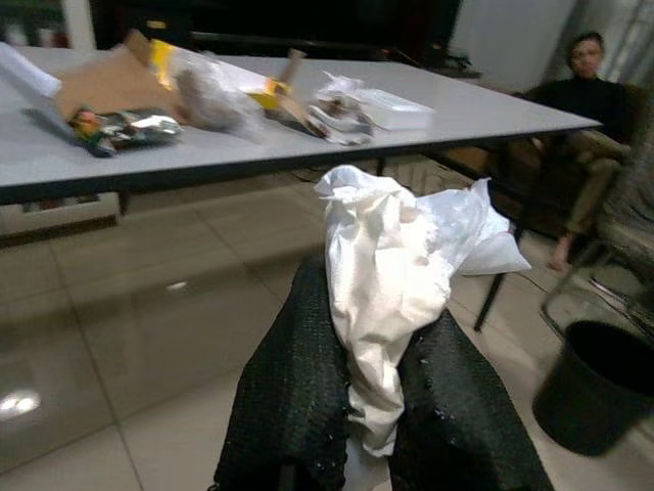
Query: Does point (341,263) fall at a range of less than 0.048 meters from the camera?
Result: nope
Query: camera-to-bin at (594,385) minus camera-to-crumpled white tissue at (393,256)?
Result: approximately 0.773 meters
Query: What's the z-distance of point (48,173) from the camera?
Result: approximately 0.356 meters
